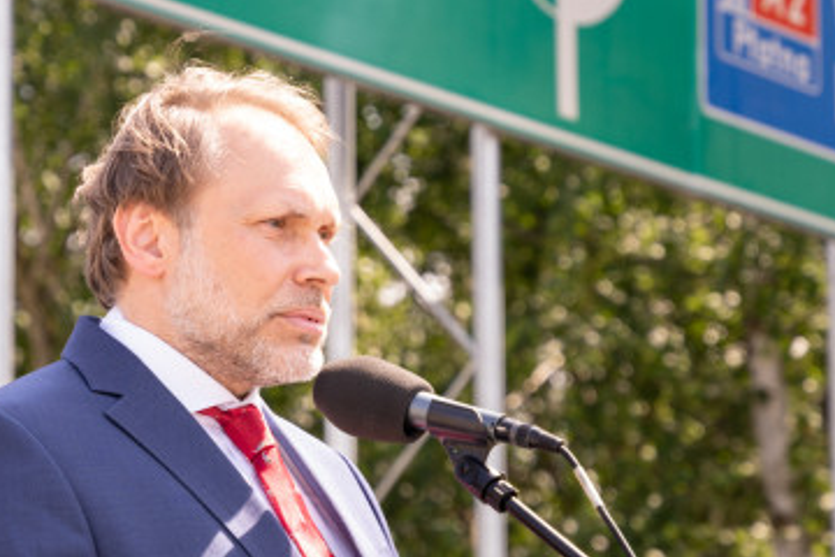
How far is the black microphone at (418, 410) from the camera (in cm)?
285.2
